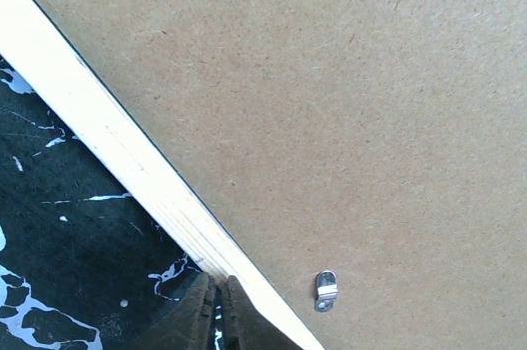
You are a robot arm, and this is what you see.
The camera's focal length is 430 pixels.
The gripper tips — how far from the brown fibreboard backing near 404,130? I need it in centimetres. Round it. roughly 9cm
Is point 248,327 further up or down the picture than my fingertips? down
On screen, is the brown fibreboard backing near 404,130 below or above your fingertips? above
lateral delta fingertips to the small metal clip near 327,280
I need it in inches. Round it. right: 2in
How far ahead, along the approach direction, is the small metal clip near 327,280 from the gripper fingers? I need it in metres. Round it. roughly 0.02m
